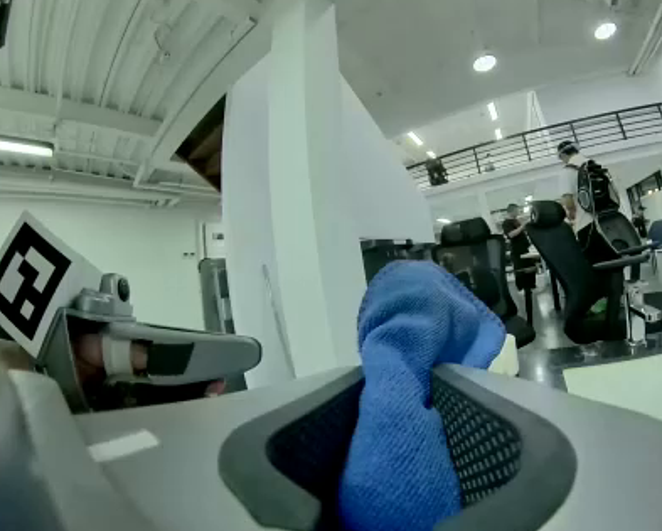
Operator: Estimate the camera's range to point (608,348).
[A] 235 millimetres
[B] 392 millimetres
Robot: [B]
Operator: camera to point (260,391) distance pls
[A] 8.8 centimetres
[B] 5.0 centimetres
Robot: [A]
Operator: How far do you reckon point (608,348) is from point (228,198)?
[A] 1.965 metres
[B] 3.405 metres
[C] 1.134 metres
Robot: [A]
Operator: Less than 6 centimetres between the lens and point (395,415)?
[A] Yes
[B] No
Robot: [B]
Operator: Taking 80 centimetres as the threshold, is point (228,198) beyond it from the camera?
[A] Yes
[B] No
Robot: [A]
